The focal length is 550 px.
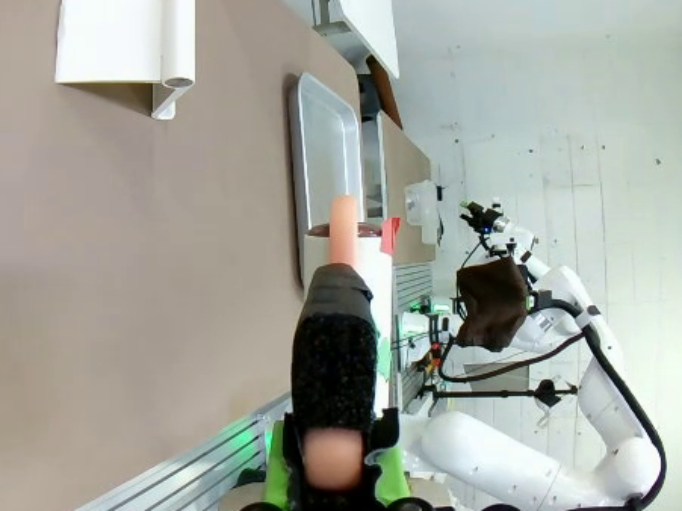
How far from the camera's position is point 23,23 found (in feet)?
1.100

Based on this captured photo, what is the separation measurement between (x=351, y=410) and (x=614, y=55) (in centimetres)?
393.3

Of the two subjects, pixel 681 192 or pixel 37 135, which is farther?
pixel 681 192

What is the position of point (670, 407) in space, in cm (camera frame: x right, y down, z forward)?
(230.8, 101.7, 322.0)

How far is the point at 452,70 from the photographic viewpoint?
144.36 inches

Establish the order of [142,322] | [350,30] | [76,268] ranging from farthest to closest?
[350,30], [142,322], [76,268]

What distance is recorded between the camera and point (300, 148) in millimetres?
792

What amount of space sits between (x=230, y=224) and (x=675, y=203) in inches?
138.62

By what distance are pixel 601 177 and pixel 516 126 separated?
67.3 cm

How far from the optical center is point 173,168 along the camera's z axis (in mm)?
523

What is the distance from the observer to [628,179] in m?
3.309

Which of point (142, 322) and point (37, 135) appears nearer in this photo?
point (37, 135)

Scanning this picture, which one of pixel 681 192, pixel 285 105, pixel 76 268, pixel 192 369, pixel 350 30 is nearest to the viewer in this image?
pixel 76 268

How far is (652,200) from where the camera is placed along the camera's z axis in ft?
10.679

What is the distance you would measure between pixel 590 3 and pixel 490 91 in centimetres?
98.2

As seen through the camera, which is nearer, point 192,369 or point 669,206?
point 192,369

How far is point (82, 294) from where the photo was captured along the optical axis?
0.396 metres

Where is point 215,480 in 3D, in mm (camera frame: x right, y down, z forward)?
(-194, 356, 799)

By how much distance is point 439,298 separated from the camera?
10.244ft

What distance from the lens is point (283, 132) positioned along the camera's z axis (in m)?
0.781

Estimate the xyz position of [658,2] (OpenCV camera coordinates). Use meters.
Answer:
(1.920, -1.504, 2.636)

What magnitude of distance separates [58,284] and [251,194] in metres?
0.342

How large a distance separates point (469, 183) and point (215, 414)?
333.9 cm
